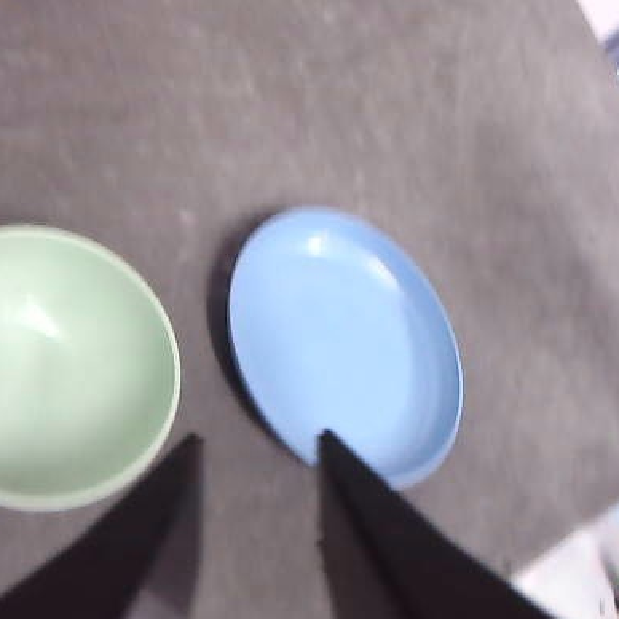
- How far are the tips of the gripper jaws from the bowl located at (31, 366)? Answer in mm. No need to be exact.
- 285 mm.
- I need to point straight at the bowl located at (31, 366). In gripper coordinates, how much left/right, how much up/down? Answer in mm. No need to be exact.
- Left 122 mm, then down 104 mm.
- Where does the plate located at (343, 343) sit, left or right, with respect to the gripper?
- Right.
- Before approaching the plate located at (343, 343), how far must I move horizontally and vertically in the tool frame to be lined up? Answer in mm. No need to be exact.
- Right 57 mm, then down 151 mm.
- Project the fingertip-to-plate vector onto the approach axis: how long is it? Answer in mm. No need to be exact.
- 360 mm.
